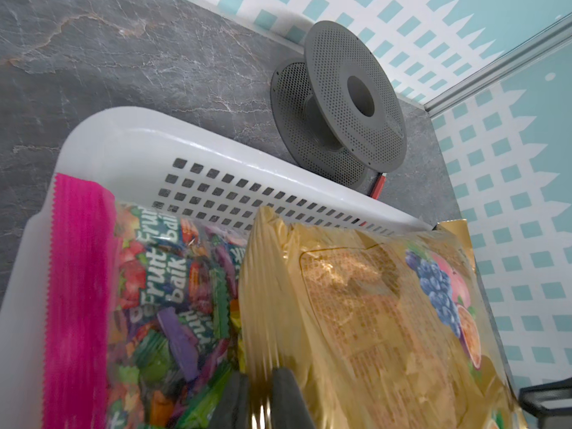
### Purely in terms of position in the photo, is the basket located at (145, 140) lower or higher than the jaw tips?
higher

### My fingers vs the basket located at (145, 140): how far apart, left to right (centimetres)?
left: 5.6 centimetres

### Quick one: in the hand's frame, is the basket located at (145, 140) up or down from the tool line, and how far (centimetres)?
up: 6.1 centimetres

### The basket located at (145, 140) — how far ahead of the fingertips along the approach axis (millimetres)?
around 84 millimetres

